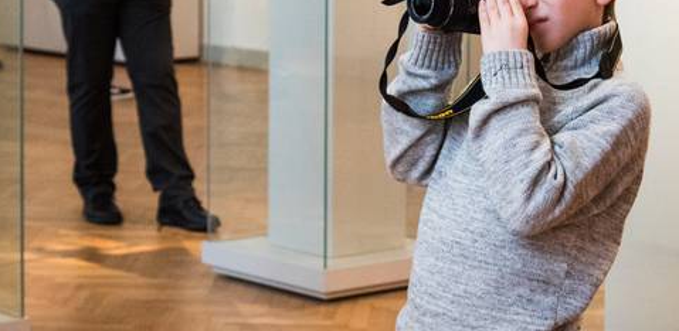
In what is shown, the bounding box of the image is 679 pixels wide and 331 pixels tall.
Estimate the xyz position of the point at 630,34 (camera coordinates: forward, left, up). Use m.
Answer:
(3.01, -0.43, 0.19)

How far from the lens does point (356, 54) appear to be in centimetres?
614

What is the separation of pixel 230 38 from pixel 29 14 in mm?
7240

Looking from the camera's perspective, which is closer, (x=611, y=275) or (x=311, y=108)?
(x=611, y=275)

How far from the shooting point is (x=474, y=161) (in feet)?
8.49

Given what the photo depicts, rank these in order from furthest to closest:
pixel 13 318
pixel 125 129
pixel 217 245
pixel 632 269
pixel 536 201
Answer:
pixel 125 129 → pixel 217 245 → pixel 13 318 → pixel 632 269 → pixel 536 201

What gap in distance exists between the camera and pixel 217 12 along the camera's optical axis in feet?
21.3

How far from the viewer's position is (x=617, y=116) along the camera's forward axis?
2.56m

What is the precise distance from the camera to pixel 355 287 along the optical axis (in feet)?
20.2

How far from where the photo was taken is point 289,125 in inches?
248

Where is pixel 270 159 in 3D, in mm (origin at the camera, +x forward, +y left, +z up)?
(6378, 216, 20)

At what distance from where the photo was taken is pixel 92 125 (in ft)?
24.0

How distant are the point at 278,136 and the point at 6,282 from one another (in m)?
1.26

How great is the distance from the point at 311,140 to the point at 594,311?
9.54 feet

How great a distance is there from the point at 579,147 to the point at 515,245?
0.48 ft

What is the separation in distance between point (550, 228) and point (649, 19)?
0.55 metres

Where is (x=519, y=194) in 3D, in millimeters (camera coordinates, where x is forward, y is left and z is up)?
(2474, -217, -35)

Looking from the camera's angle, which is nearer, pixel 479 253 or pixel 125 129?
pixel 479 253

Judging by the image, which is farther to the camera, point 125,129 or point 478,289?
point 125,129

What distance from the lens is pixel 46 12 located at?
43.5 ft

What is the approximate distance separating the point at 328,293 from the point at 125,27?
1562 mm

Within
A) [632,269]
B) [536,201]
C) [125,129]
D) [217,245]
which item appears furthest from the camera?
[125,129]

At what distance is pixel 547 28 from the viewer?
2.59 meters
